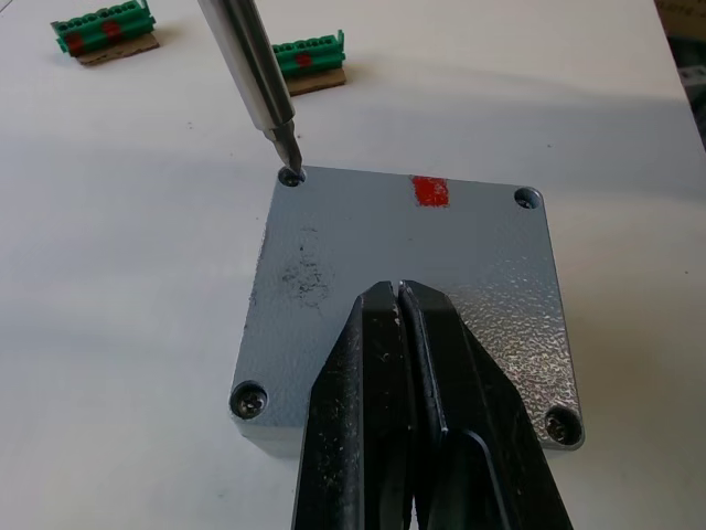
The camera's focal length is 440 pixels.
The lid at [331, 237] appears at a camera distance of 112 mm.
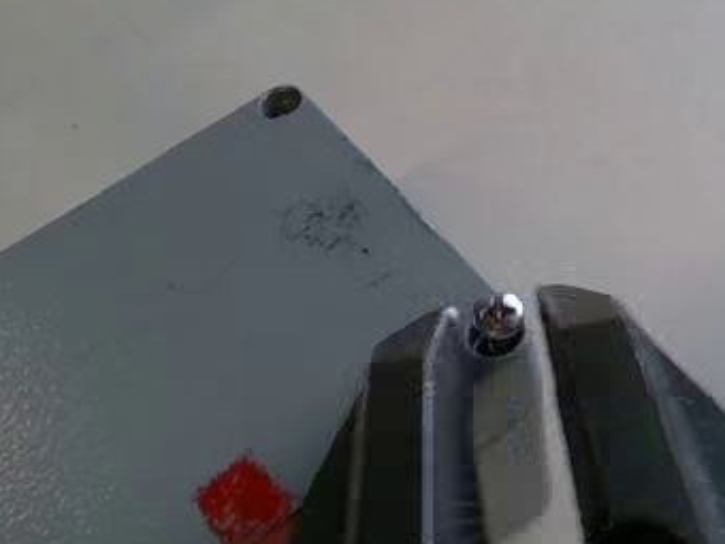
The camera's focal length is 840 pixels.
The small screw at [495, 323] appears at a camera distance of 100 mm.
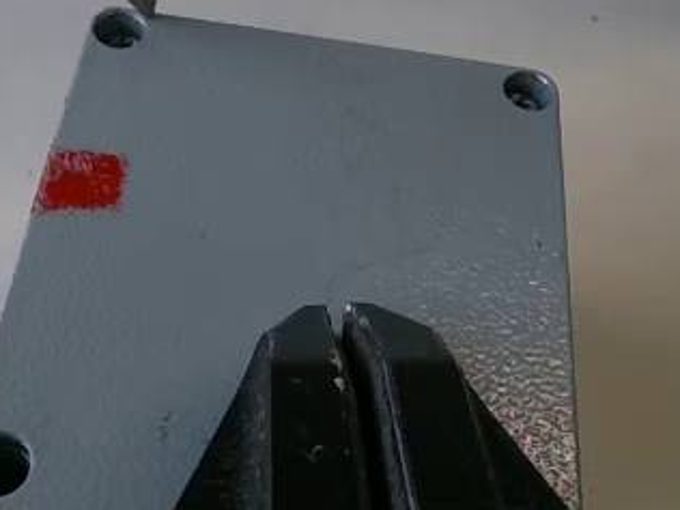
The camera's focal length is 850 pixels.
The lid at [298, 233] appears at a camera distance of 109 mm.
